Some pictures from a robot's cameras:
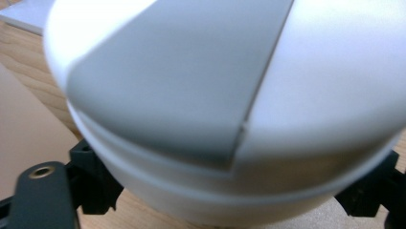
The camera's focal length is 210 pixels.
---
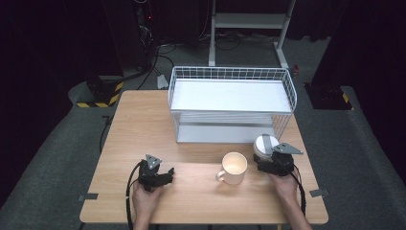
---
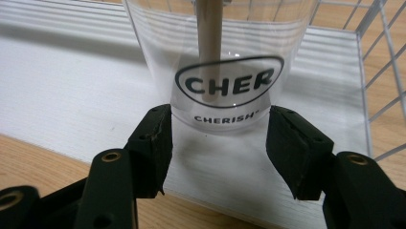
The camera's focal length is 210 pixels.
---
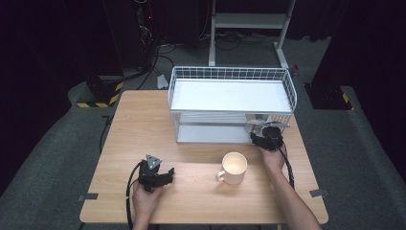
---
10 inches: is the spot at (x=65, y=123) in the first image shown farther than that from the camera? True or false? False
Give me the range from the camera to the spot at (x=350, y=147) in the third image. 4.4 inches
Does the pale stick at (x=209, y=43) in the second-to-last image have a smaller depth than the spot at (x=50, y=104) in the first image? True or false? True
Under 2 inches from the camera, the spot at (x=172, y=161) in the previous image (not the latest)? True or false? False
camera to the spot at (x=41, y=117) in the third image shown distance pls 5.5 inches
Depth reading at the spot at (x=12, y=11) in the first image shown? 9.9 inches
